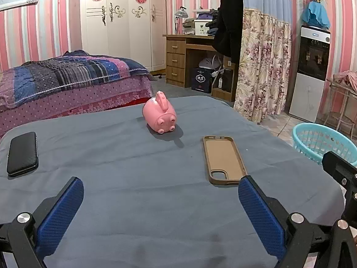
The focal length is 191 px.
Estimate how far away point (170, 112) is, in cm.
45.1
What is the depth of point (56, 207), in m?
0.071
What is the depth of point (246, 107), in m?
1.312
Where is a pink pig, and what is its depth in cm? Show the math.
Pixel: (159, 113)
Edges: (148, 99), (170, 131)
Apparent size = √((170 - 148)² + (131 - 99)²) = 39 px
Actual size ≈ 9.6 cm
Depth = focal length · actual size / apparent size = 191 · 9.6 / 39 = 47.0 cm
